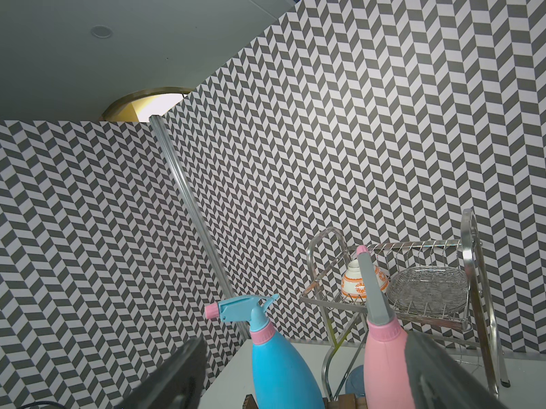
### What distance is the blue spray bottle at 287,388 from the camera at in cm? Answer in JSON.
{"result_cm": 27.8}

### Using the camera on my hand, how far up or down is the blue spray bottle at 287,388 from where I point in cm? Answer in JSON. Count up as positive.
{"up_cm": -21.5}

